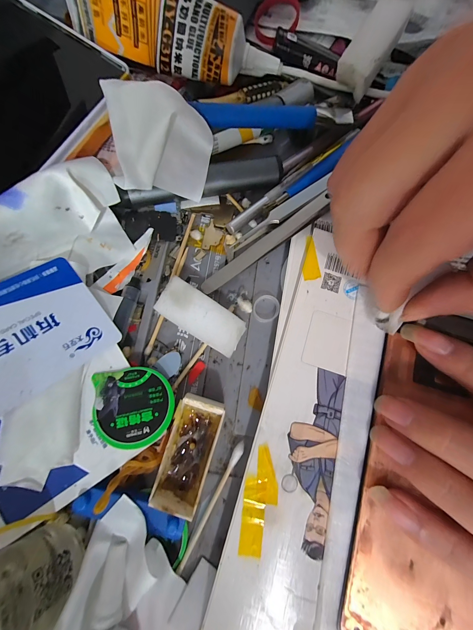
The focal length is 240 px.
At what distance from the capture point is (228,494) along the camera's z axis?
0.120 m

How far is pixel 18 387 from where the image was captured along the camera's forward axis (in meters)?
0.108

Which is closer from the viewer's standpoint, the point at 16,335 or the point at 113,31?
the point at 16,335

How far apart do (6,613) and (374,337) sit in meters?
0.182

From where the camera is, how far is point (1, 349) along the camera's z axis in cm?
10.8

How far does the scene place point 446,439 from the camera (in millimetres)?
94

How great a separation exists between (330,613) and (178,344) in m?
0.138

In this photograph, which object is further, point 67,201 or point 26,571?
point 67,201

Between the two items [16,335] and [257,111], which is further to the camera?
[257,111]

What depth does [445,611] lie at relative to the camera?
0.103 meters

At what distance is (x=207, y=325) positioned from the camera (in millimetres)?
122

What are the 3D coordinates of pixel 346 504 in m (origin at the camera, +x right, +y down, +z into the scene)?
(0.051, 0.088, 0.111)

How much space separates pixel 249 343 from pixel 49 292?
106 millimetres

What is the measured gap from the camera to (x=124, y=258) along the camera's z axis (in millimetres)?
142

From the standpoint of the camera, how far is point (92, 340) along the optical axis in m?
0.120

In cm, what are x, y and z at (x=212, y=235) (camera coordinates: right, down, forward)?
(-1.5, -5.1, 15.3)

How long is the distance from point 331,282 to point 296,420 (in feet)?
0.255

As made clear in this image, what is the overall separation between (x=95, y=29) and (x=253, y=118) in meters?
0.113

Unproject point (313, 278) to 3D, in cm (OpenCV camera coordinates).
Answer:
(4.4, -2.1, 13.7)

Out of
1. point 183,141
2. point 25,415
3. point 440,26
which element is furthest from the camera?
point 440,26

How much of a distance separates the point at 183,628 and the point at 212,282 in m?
0.160

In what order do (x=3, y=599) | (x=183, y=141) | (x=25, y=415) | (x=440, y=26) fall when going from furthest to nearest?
1. (x=440, y=26)
2. (x=183, y=141)
3. (x=25, y=415)
4. (x=3, y=599)

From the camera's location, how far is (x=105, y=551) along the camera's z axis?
10.8 cm
